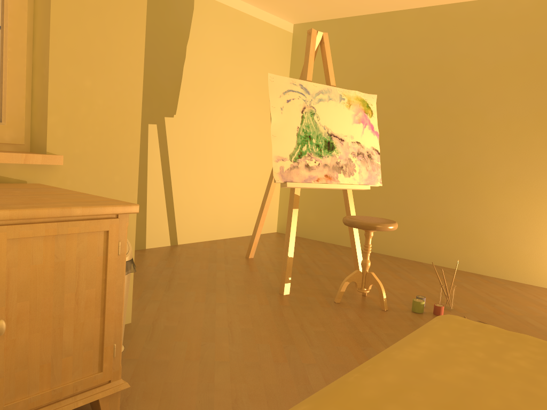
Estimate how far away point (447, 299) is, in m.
3.063
